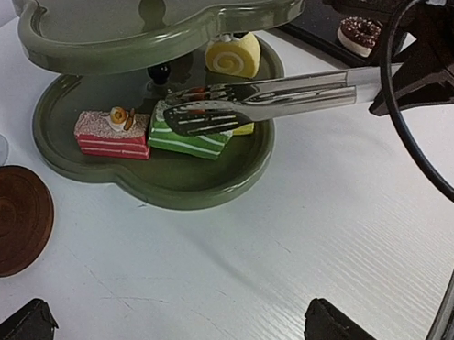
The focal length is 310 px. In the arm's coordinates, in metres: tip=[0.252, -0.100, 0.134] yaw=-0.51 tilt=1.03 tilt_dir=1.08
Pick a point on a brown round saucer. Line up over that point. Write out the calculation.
Brown round saucer: pixel (3, 222)
Where the gripper would land: (190, 333)
Offset right in the picture: about -0.168 m
Offset up in the picture: about 0.084 m
Picture right, in the arm's axes = (cos(yaw), sin(yaw)) = (cos(-0.51), sin(-0.51)) = (0.873, -0.488)
Picture up, in the arm's axes = (-sin(yaw), cos(yaw)) = (0.488, 0.873)
Move = offset right * picture right + offset up * picture up = -0.168 * (0.873, -0.488) + 0.084 * (0.488, 0.873) = (-0.106, 0.155) m
Goal = tip + move = (0.252, -0.100) + (-0.106, 0.155) = (0.146, 0.055) m
Length of the move = sqrt((-0.106)^2 + 0.155^2) = 0.188 m
Already lined up (within 0.02 m)? 0.188 >= 0.02, so no
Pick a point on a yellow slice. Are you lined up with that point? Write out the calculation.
Yellow slice: pixel (236, 59)
Where the gripper would land: (190, 333)
Offset right in the picture: about 0.056 m
Offset up in the picture: about 0.263 m
Picture right, in the arm's axes = (cos(yaw), sin(yaw)) = (cos(-0.51), sin(-0.51)) = (0.873, -0.488)
Picture up, in the arm's axes = (-sin(yaw), cos(yaw)) = (0.488, 0.873)
Move = offset right * picture right + offset up * picture up = 0.056 * (0.873, -0.488) + 0.263 * (0.488, 0.873) = (0.177, 0.202) m
Goal = tip + move = (0.252, -0.100) + (0.177, 0.202) = (0.429, 0.102) m
Length of the move = sqrt(0.177^2 + 0.202^2) = 0.269 m
Lined up (within 0.02 m)? 0.269 >= 0.02, so no
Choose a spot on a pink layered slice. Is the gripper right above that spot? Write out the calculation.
Pink layered slice: pixel (96, 137)
Where the gripper would land: (190, 333)
Offset right in the picture: about -0.077 m
Offset up in the picture: about 0.154 m
Picture right, in the arm's axes = (cos(yaw), sin(yaw)) = (cos(-0.51), sin(-0.51)) = (0.873, -0.488)
Picture up, in the arm's axes = (-sin(yaw), cos(yaw)) = (0.488, 0.873)
Move = offset right * picture right + offset up * picture up = -0.077 * (0.873, -0.488) + 0.154 * (0.488, 0.873) = (0.008, 0.172) m
Goal = tip + move = (0.252, -0.100) + (0.008, 0.172) = (0.260, 0.072) m
Length of the move = sqrt(0.008^2 + 0.172^2) = 0.172 m
Lined up (within 0.02 m)? 0.172 >= 0.02, so no
